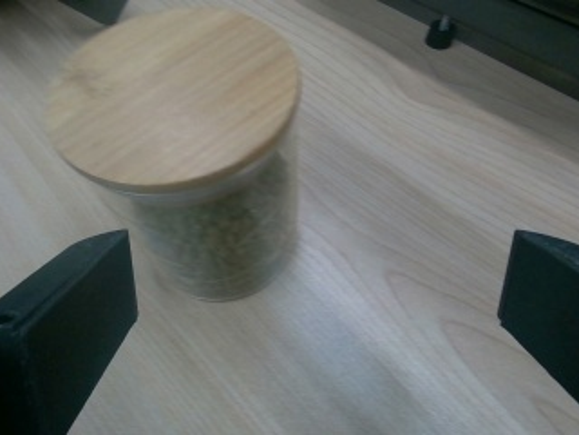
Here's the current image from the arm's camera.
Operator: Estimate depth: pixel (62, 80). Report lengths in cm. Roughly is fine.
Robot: Around 10 centimetres.
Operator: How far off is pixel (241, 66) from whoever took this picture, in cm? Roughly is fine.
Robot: Close to 10 centimetres.
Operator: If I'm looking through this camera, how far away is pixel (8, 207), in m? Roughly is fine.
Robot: Roughly 0.18 metres from the viewpoint.
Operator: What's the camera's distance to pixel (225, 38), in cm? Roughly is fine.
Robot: About 11 centimetres from the camera.
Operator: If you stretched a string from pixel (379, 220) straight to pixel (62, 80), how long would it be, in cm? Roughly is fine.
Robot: Approximately 12 centimetres.
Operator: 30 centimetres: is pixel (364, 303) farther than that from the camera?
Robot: no
